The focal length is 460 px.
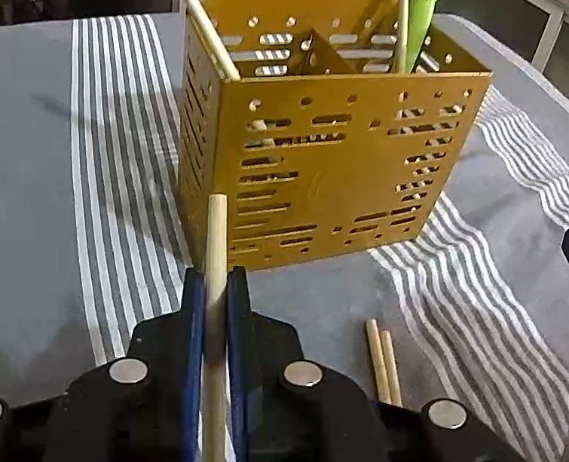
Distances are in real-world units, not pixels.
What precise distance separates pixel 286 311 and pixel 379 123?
114 millimetres

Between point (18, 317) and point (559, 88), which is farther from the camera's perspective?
point (559, 88)

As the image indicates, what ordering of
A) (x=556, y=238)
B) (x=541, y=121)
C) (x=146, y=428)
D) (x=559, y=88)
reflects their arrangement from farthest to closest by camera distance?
(x=559, y=88)
(x=541, y=121)
(x=556, y=238)
(x=146, y=428)

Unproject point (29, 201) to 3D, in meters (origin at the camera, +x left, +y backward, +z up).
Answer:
(0.163, -0.267, 0.016)

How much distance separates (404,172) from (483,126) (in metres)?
0.21

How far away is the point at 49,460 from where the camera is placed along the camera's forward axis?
0.180ft

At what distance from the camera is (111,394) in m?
0.07

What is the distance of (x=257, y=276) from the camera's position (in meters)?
0.27

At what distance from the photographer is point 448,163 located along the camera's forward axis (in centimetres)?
26.5

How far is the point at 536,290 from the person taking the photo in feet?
0.98

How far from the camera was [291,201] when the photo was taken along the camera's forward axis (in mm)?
238

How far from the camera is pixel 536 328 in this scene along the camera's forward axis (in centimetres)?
27.7

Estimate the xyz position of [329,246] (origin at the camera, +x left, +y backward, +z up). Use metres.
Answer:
(-0.027, -0.281, -0.009)

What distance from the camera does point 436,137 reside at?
9.53 inches

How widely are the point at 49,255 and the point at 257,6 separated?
0.18 meters

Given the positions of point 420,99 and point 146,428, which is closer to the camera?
point 146,428

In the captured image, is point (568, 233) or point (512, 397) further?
point (512, 397)

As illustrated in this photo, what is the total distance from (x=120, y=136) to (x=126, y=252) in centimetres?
10.8

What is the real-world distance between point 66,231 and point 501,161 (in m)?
0.36

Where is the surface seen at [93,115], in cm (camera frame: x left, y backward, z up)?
(14.8, -33.2, 8.8)

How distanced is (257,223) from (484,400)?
0.549 ft

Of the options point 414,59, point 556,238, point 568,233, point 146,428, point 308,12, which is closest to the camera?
point 146,428

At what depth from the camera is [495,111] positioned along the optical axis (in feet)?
1.45
